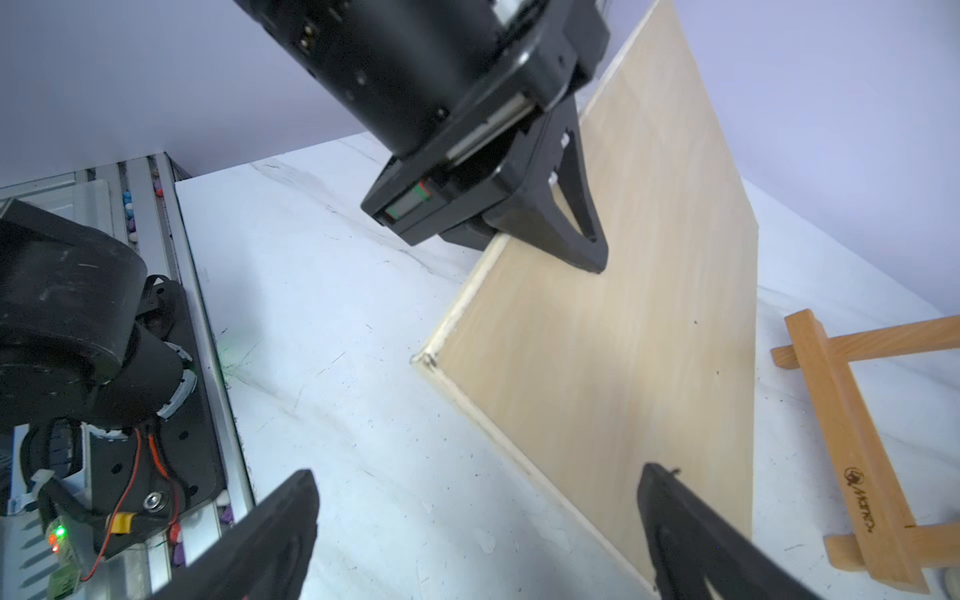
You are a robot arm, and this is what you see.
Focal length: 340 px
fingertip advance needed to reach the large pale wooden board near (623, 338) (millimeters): 82
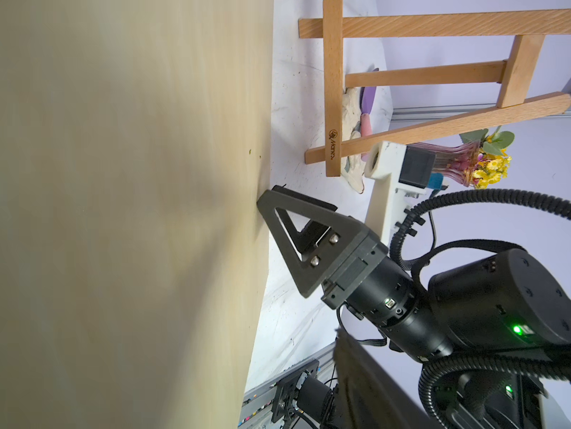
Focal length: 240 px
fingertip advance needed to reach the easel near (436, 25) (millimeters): 262
